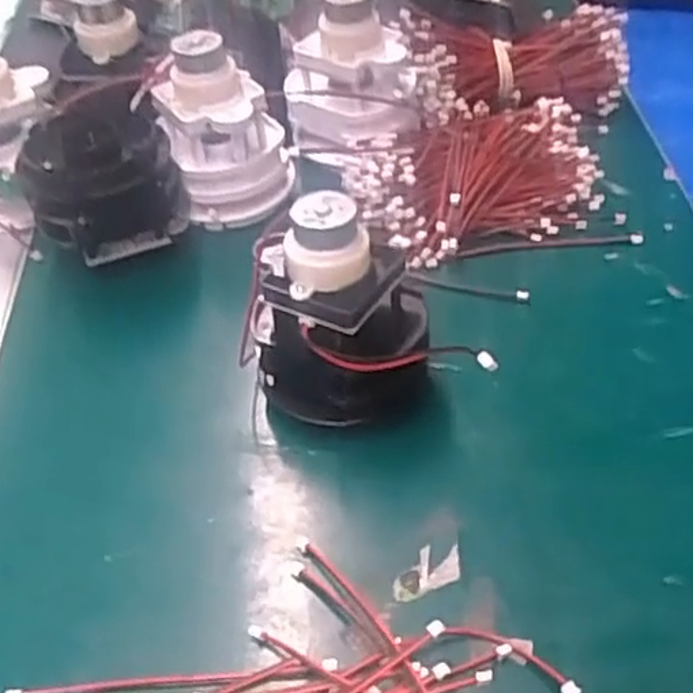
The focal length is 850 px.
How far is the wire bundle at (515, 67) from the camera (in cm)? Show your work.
Endpoints: (414, 67), (629, 58)
Actual size ≈ 12.4 cm
Size in the image = sqrt((629 - 414)^2 + (67 - 58)^2) = 215 px
Depth = focal length * actual size / size in the image = 850 * 12.4 / 215 = 49.0 cm
